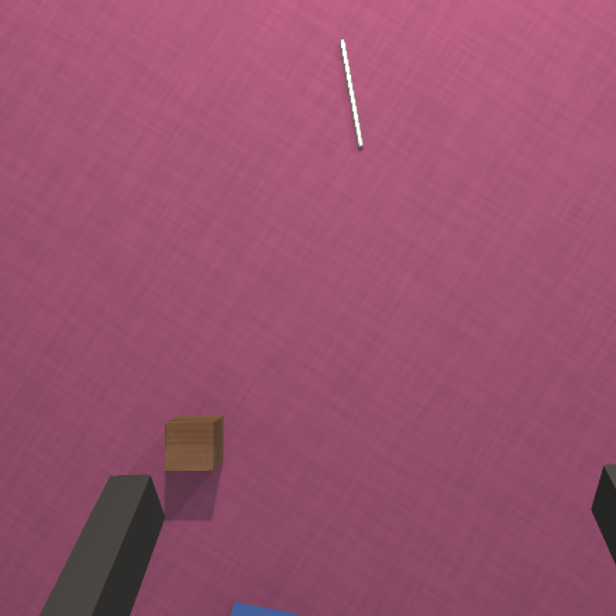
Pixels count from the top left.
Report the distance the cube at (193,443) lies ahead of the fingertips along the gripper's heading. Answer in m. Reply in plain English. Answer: To be level with the cube at (193,443), the gripper must still advance 0.147 m.
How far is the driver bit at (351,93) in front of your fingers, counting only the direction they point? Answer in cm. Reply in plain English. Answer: In the gripper's forward direction, the gap from the tips to the driver bit at (351,93) measures 28.6 cm.
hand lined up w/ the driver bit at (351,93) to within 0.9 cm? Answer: No
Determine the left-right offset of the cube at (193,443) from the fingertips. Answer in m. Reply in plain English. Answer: Measured left/right from the fingertips, the cube at (193,443) sits 0.092 m left.
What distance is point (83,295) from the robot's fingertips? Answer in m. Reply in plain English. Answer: Right now, point (83,295) is 0.286 m from the gripper tips.
